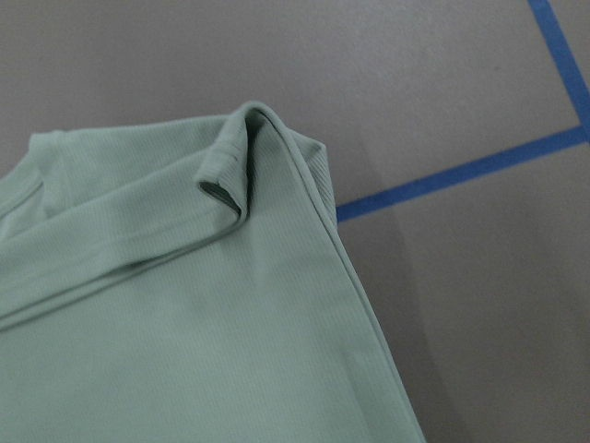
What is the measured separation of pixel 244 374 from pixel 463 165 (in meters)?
0.17

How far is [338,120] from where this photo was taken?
26.3 cm

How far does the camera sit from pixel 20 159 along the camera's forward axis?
31.4cm

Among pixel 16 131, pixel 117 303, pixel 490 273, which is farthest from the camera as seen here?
pixel 16 131

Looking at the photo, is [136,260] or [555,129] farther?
[136,260]

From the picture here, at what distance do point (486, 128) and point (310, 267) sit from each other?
0.418ft

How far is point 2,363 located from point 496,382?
316 mm

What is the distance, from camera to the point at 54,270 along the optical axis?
29.2cm

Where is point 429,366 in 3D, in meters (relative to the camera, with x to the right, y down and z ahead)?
(0.073, 0.081, 0.235)

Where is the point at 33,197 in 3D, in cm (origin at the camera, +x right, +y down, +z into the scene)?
(-18.8, -1.7, 30.5)

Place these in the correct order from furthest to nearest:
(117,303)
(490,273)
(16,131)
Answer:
(16,131)
(117,303)
(490,273)

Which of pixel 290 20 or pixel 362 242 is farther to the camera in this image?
pixel 290 20

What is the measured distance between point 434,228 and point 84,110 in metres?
0.25

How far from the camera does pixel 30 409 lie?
0.923ft

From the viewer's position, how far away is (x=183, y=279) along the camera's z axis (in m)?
0.27

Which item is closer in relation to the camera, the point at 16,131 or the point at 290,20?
the point at 290,20

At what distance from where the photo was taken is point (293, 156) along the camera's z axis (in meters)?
0.25

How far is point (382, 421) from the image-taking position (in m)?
0.23

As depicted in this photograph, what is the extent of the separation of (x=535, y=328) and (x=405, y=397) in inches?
3.07

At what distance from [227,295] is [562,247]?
0.19 metres

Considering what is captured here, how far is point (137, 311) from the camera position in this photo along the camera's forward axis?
27.0 cm

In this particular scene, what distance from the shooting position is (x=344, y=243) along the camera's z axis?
0.830 ft

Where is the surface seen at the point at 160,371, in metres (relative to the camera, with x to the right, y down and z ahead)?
(-0.083, 0.092, 0.260)
